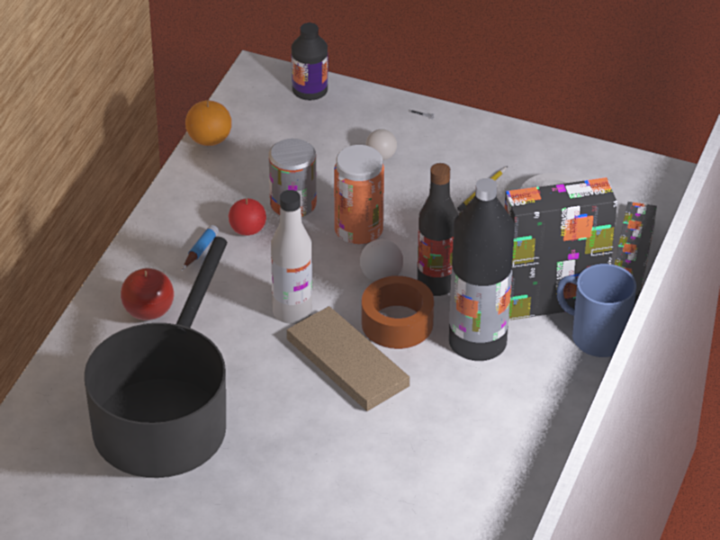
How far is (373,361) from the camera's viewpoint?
3.56 metres

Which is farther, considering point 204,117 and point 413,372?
point 204,117

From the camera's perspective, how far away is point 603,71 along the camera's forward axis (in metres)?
5.15

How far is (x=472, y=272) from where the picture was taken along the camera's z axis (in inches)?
136.73

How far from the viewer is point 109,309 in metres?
3.67

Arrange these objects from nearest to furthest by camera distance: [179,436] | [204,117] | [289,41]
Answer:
[179,436]
[204,117]
[289,41]

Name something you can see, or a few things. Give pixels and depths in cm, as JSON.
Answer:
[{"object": "pot", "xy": [159, 391], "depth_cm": 354.3}, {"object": "marker", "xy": [201, 245], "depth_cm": 375.0}]

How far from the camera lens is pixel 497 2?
209.60 inches

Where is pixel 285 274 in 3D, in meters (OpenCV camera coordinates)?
(-0.110, 0.007, 3.581)

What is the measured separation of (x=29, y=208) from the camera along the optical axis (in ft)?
12.78

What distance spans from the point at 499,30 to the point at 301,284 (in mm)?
1783

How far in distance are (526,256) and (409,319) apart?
19.8cm

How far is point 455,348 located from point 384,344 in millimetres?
106

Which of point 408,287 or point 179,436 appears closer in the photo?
point 179,436

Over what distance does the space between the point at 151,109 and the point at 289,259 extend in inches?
32.66

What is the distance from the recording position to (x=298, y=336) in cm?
360.0

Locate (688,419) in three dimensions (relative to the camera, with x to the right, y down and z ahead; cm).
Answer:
(56.6, 25.8, 416.8)

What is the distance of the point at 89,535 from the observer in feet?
10.98
